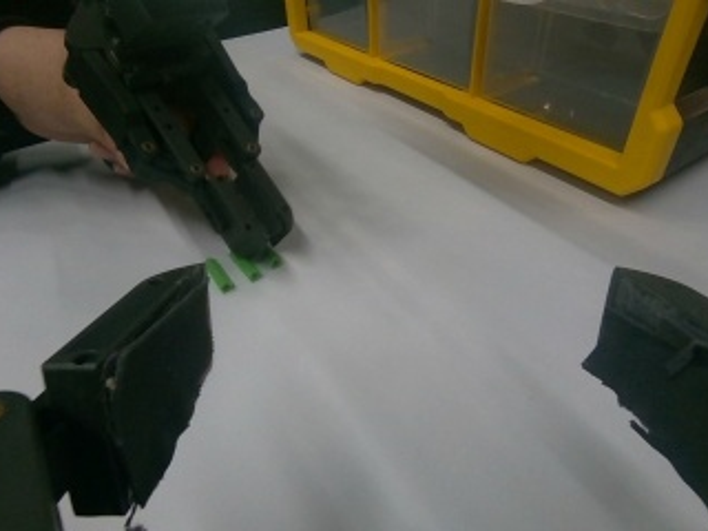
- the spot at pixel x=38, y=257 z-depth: 27.0 centimetres
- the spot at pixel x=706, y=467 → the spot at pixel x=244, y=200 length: 21.9 centimetres
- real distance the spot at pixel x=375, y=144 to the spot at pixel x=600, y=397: 22.7 centimetres
